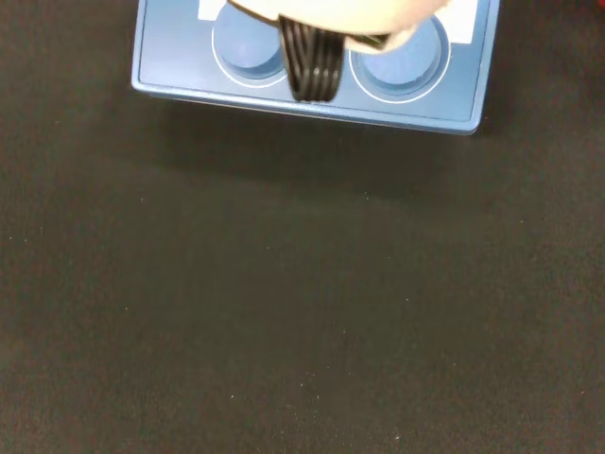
From where this photo was taken, how far away is the spot at x=402, y=180? Use a full sentence. In this image, the depth of the spot at x=402, y=180 is roughly 27 cm.
What's the depth of the spot at x=518, y=430 in this frame? Use a full sentence. The depth of the spot at x=518, y=430 is 23 cm.
Distance of the spot at x=516, y=313 from camera < 10 cm? no
Is the spot at x=535, y=253 nearer to the camera than the spot at x=52, y=104, or the other way round? Use a full sentence. The spot at x=52, y=104 and the spot at x=535, y=253 differ in depth, and the closer of them is the spot at x=535, y=253.
How far away from the viewer does the spot at x=232, y=212 sit? Use a full sentence. The z-distance from the camera to the spot at x=232, y=212 is 27 cm.
How far back from the lens is the spot at x=464, y=148? Use a full sentence. The camera depth at the spot at x=464, y=148 is 27 cm.
